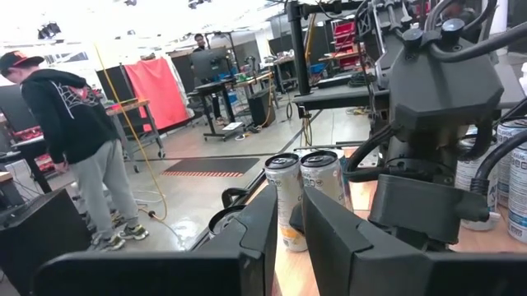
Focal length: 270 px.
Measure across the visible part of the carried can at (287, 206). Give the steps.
Physical size ≈ 16.0 cm
Endpoints: (281, 154), (292, 250)
Size in the image = sqrt((292 - 281)^2 + (250 - 154)^2) = 97 px
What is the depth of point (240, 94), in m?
5.259
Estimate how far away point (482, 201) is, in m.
0.150
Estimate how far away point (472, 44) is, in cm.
18.2
